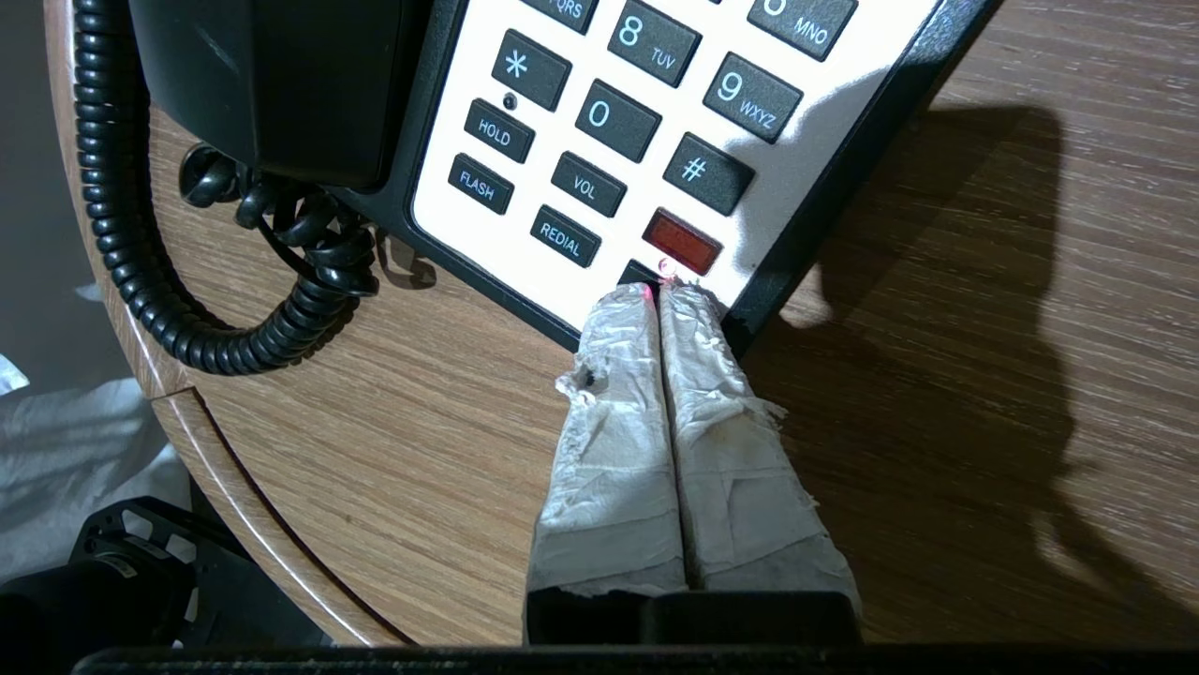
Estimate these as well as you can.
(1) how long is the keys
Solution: 0.5 inches, roughly.
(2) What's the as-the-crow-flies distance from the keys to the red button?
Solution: Looks like 1.0 inches.
